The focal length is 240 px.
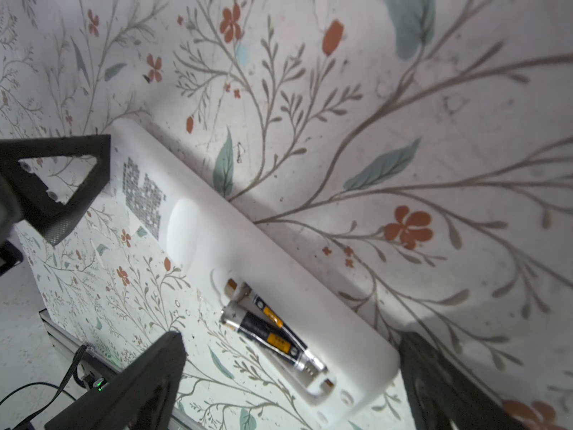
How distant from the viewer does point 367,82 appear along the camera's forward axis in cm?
7.9

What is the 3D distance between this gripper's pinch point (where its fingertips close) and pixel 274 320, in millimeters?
13

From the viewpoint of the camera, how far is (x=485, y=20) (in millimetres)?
60

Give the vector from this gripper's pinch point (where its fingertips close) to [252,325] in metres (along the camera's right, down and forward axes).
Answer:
(-0.016, -0.003, 0.012)

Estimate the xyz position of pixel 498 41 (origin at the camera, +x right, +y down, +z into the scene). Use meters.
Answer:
(0.055, -0.042, 0.060)

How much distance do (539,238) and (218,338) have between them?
17.5 centimetres

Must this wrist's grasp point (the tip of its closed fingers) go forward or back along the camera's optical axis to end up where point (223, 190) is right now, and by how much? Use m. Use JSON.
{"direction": "forward", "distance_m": 0.033}

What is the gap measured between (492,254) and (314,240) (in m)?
0.062

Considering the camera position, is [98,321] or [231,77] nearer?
[231,77]

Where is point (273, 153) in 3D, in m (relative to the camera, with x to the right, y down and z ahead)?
(-0.005, -0.026, 0.105)

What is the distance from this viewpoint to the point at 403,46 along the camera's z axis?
7.1 cm

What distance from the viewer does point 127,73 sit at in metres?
0.144

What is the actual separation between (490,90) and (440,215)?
0.117 ft

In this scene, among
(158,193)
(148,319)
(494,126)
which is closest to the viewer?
(494,126)

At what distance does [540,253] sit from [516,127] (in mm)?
35

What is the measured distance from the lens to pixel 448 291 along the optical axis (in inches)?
3.25

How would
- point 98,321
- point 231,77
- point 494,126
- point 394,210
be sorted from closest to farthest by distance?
point 494,126, point 394,210, point 231,77, point 98,321

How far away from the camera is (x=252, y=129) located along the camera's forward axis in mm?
108

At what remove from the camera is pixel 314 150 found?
3.73 inches

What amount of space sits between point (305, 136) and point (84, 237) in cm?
27.3

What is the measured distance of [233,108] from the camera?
110 millimetres

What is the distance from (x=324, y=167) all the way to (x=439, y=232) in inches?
1.81

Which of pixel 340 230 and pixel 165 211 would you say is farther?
pixel 165 211

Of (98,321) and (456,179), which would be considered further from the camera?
(98,321)

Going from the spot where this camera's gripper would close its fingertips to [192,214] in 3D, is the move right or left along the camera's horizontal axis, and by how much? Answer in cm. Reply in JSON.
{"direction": "left", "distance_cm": 4.7}

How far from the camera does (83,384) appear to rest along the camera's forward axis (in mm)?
365

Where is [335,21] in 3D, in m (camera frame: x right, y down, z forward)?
(0.017, -0.061, 0.079)
